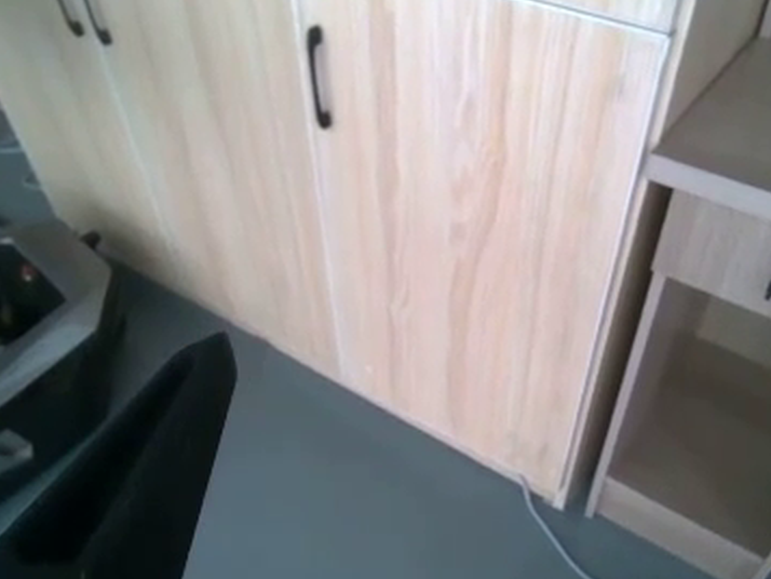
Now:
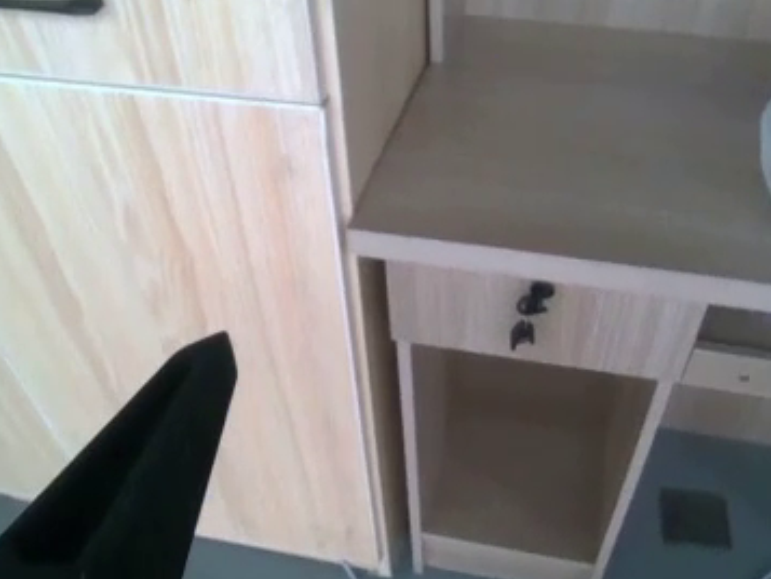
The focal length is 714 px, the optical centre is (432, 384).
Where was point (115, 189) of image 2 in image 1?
[467, 80]
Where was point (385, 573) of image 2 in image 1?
[558, 505]
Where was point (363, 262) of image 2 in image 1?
[652, 187]
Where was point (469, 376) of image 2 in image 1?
[689, 356]
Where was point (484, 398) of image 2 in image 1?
[699, 379]
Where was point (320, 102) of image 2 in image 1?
[669, 32]
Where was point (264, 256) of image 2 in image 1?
[568, 163]
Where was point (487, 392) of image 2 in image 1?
[702, 374]
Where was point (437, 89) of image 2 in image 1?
[759, 60]
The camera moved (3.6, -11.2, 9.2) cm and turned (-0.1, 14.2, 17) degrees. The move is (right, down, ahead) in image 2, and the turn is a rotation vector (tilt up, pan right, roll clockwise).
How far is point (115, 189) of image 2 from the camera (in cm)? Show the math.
Same point in image 1: (467, 80)
Lens distortion: small
Corrected for the turn = (467, 80) rotated by (0.1, -14.2, -17) degrees = (196, 98)
Shift in y = 98 - 189 = -91 px
Pixels from centre = 98 - 384 = -286 px
Depth = (focal length * move down - pixels from centre * move ahead) / shift = (714 * (-11.2) - (-286) * 9.2) / (-91) = (-7996.8 - (-2631.2)) / (-91) = -5365.6 / (-91) = 59.0 cm
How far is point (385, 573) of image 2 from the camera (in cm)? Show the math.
Same point in image 1: (558, 505)
Lens distortion: small
Corrected for the turn = (558, 505) rotated by (0.1, -14.2, -17) degrees = (411, 486)
Shift in y = 486 - 573 = -87 px
Pixels from centre = 486 - 384 = 102 px
Depth = (focal length * move down - pixels from centre * move ahead) / shift = (714 * (-11.2) - 102 * 9.2) / (-87) = (-7996.8 - 938.4) / (-87) = -8935.2 / (-87) = 102.7 cm
